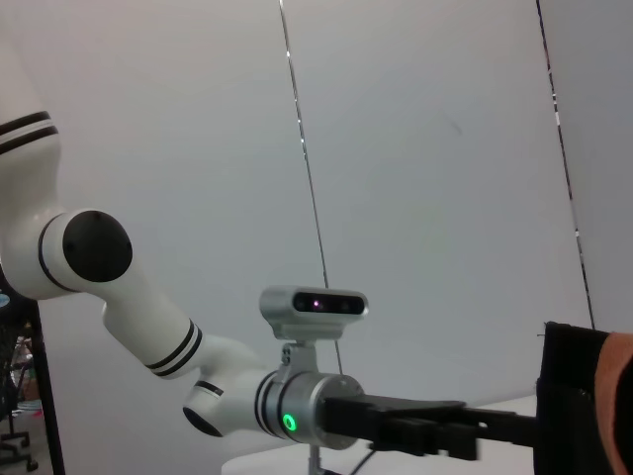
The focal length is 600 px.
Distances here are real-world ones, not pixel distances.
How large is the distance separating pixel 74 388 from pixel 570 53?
0.84 metres

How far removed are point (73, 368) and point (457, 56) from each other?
701 mm

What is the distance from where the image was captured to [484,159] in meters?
0.90

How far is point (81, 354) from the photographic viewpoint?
82.0 centimetres

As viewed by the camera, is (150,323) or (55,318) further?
(55,318)

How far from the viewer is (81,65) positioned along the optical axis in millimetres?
823

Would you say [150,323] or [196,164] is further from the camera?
[196,164]

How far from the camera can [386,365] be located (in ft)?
2.90

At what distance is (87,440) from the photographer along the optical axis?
2.687ft

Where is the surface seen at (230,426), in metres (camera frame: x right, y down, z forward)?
(-0.086, 0.174, 0.559)

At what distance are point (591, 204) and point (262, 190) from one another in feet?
1.61

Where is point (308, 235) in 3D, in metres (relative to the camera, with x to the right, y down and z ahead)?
(-0.022, -0.006, 0.867)

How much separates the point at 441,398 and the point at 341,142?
1.340 feet

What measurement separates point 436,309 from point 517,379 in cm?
16.6

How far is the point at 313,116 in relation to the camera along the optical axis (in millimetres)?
867

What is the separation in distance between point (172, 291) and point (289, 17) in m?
0.42

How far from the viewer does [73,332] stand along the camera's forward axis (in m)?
0.82

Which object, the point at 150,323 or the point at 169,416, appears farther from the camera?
the point at 169,416

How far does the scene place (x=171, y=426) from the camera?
83.5 cm

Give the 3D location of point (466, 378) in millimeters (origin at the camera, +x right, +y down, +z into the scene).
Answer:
(215, 209, 903)

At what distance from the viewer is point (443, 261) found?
2.942 ft
